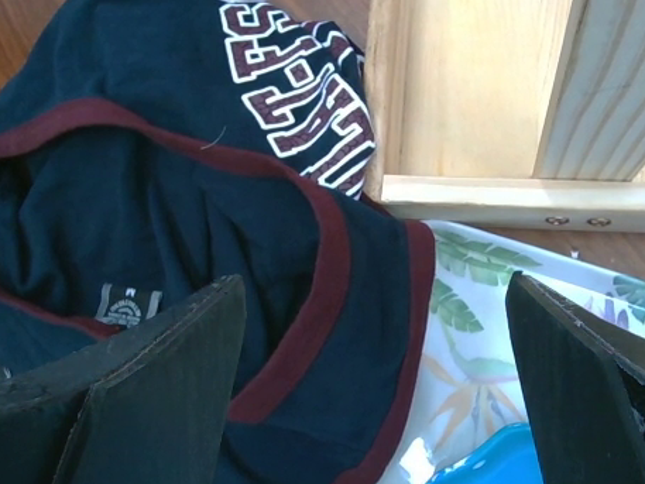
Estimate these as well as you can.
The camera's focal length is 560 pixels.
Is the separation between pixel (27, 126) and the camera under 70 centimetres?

Yep

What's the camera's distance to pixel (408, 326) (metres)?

Around 0.253 metres

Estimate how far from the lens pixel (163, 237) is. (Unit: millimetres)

Around 315 millimetres

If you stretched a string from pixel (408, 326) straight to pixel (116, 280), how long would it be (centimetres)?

Around 19.2 centimetres

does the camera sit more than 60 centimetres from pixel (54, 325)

Nope

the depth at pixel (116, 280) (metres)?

Around 0.352 metres

